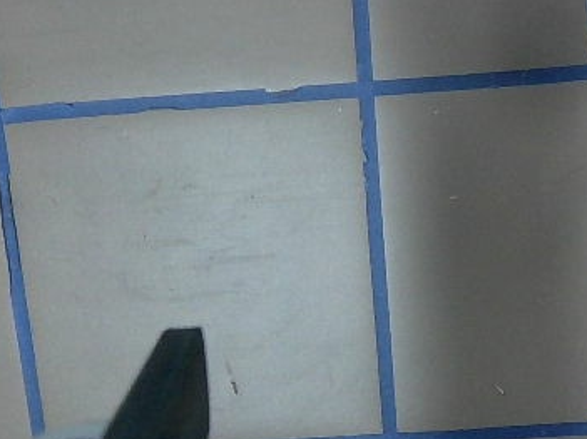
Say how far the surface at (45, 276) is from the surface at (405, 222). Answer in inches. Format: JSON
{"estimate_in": 9.7}
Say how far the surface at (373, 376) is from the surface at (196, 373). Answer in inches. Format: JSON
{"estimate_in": 16.3}
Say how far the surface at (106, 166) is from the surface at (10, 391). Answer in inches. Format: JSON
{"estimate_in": 6.9}
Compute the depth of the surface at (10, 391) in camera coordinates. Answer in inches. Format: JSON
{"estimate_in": 22.8}
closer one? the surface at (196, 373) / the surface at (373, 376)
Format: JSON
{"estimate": "surface at (196, 373)"}
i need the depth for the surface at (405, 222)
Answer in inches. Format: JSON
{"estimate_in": 20.2}
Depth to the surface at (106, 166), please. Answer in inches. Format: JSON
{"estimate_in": 21.0}
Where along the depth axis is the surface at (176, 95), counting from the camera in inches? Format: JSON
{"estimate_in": 20.3}
